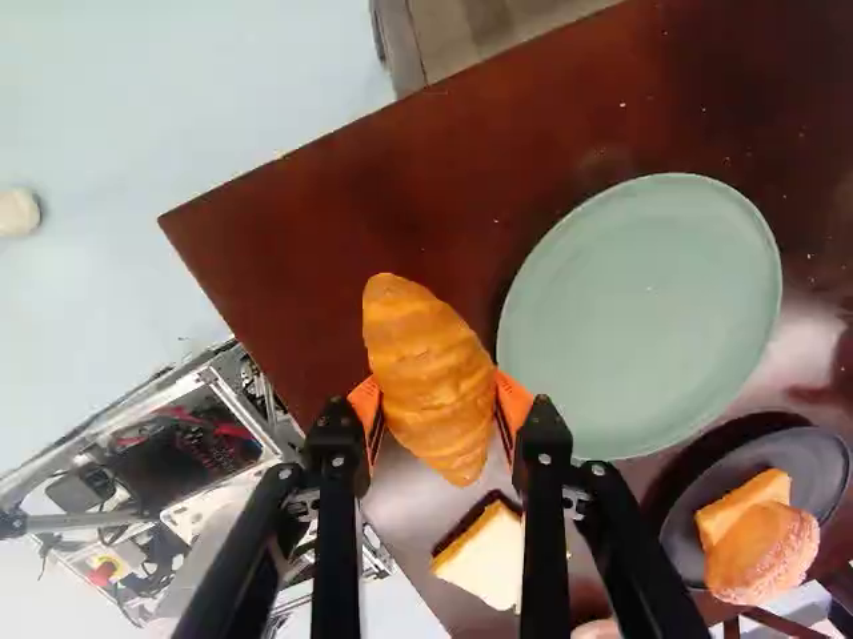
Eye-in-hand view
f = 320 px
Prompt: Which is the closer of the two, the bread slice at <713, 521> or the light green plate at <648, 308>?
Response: The light green plate

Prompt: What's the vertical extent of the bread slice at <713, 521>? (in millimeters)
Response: 27 millimeters

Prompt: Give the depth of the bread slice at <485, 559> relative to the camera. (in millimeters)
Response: 346 millimeters

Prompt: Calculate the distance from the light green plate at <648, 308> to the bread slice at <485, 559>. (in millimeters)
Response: 309 millimeters

